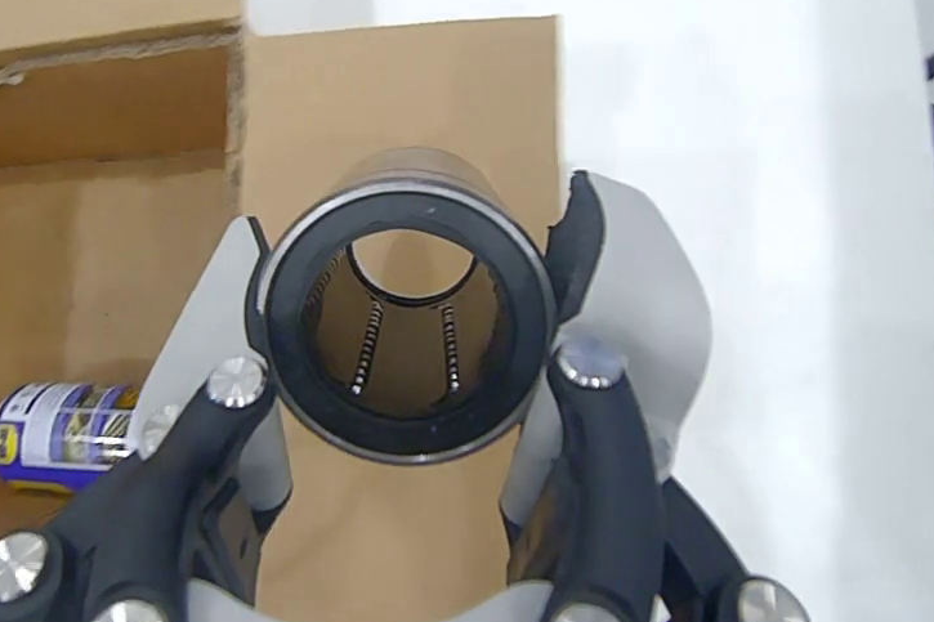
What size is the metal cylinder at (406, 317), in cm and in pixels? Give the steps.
Real size: about 5.0 cm
Edges: (314, 206), (502, 432)
Size in pixels = sqrt((502 - 314)^2 + (432 - 206)^2) = 294 px
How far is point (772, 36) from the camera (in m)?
0.36
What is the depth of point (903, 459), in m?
0.32
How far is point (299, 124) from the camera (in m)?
0.24
